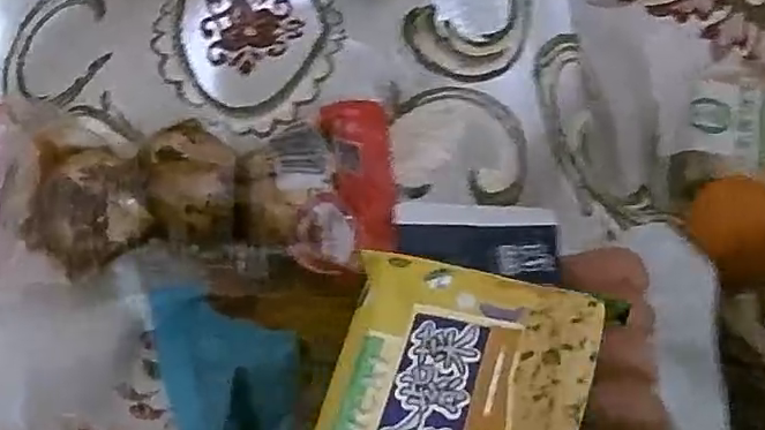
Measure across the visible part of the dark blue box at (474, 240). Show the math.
Real size ≈ 4.5 cm
Edge pixels: (396, 232), (559, 249)
Size in pixels = √((559 - 396)² + (249 - 232)²) = 164 px
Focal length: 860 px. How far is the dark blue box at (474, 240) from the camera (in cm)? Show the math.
Distance = focal length × real size / size in pixels = 860 × 4.5 / 164 = 23.6 cm
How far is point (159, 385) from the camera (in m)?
0.208
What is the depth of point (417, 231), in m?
0.235
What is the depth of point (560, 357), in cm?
15.9
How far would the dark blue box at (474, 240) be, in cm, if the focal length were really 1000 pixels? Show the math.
Distance = focal length × real size / size in pixels = 1000 × 4.5 / 164 = 27.4 cm
